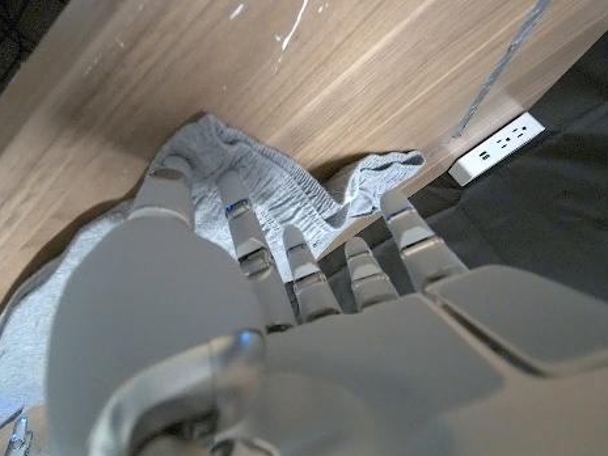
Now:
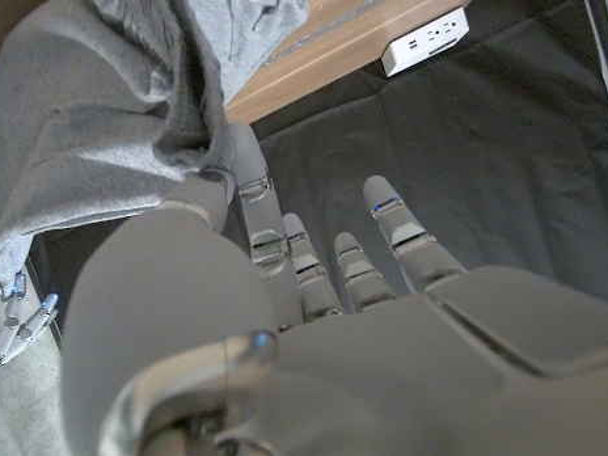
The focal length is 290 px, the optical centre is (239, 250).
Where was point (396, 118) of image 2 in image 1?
[488, 223]
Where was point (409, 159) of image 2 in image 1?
[523, 261]
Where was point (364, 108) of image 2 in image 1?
[446, 220]
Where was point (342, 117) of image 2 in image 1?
hidden
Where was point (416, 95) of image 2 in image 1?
[502, 196]
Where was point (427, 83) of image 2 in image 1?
[512, 182]
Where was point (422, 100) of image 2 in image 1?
[513, 199]
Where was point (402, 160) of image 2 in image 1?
[515, 264]
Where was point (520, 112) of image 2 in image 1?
out of view
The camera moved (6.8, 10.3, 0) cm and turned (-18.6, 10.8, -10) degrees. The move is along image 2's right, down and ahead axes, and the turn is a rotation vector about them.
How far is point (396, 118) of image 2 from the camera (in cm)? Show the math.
Match in image 1: (488, 223)
Lens distortion: small, but non-square pixels can throw off triangulation
Depth by eye ~ 69.6 cm
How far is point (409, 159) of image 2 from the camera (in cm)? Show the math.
Match in image 1: (523, 261)
Lens distortion: small, but non-square pixels can throw off triangulation
Depth by eye ~ 69.6 cm
